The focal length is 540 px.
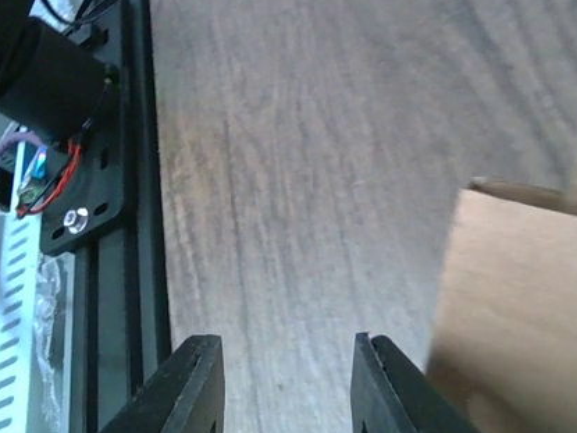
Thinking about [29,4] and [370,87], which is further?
[29,4]

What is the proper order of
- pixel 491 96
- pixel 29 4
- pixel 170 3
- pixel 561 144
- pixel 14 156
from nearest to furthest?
pixel 561 144
pixel 491 96
pixel 29 4
pixel 170 3
pixel 14 156

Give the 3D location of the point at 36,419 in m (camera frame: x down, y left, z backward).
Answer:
(0.104, 0.130, -0.285)

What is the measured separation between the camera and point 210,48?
328 mm

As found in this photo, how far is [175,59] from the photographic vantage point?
0.34 m

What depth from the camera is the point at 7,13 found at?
0.27 m

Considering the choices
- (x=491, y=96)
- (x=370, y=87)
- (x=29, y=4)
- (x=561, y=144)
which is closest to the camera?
(x=561, y=144)

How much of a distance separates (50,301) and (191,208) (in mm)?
103

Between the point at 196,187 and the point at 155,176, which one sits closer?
the point at 196,187

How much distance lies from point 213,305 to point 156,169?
3.92 inches

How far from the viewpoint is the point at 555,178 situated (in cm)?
19.6

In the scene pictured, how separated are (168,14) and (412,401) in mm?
352

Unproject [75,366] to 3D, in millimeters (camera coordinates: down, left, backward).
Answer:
(77, 110, -284)

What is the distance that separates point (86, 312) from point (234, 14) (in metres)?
0.20

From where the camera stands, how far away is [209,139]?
0.979 feet

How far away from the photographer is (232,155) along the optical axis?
0.28 m

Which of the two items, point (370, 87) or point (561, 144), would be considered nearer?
point (561, 144)

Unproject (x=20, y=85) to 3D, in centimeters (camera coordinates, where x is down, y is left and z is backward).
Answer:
(-7.3, 15.0, -29.4)

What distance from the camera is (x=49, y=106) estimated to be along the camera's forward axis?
1.024 ft

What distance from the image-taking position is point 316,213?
244mm

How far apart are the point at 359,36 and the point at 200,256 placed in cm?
13.6

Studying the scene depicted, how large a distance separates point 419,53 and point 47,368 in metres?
0.25

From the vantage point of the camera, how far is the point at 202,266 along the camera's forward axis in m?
0.27
